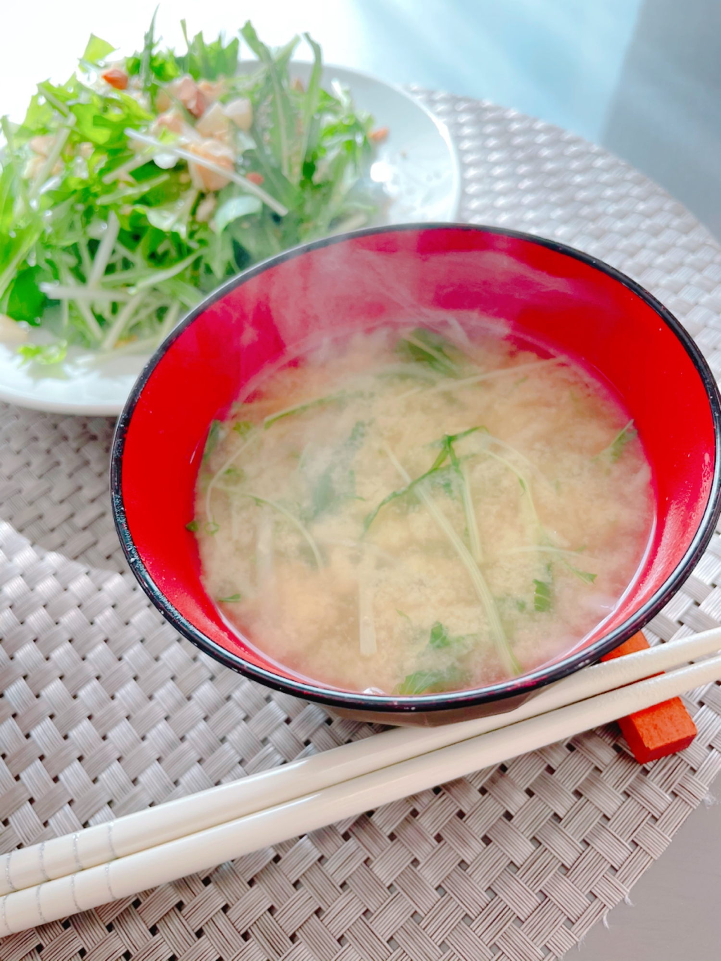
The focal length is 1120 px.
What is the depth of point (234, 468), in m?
0.227
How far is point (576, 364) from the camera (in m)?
0.235
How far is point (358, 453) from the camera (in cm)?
22.6
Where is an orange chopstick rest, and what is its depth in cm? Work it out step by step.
Pixel: (654, 719)
Edges: (626, 641), (666, 754)
Apparent size = √((666 − 626)² + (754 − 641)²) = 120 px
Real size ≈ 2.2 cm
Distance from the camera = focal length × real size / apparent size = 1120 × 2.2 / 120 = 20.5 cm
